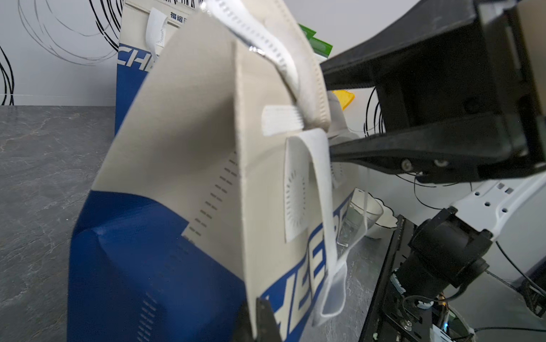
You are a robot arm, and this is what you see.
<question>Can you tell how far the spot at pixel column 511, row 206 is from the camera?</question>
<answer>Its depth is about 0.355 metres.</answer>
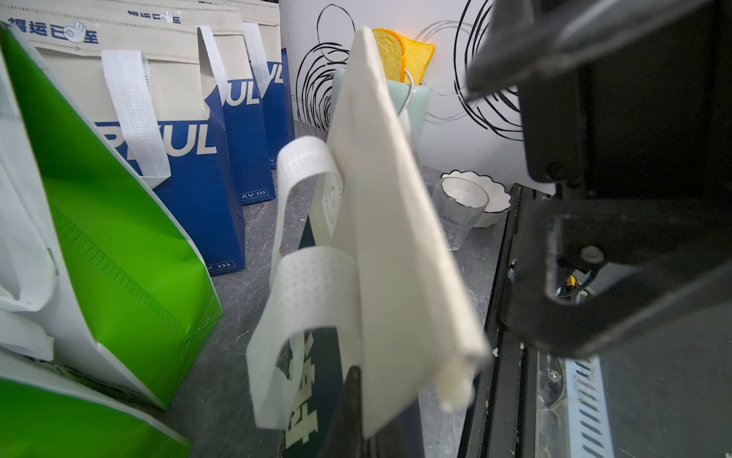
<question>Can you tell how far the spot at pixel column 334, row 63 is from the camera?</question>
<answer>Its depth is about 0.705 metres.</answer>
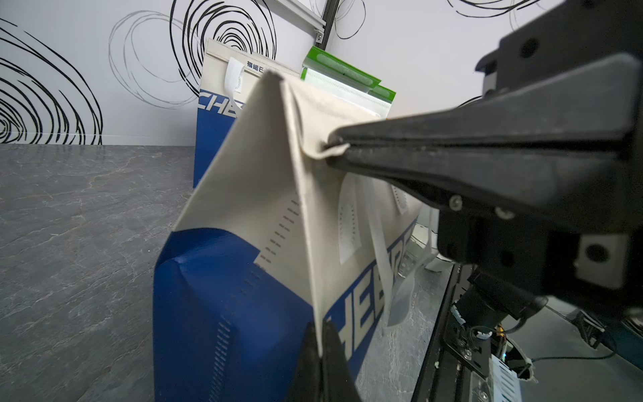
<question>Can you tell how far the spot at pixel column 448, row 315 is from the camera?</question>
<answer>Its depth is about 0.412 metres.</answer>
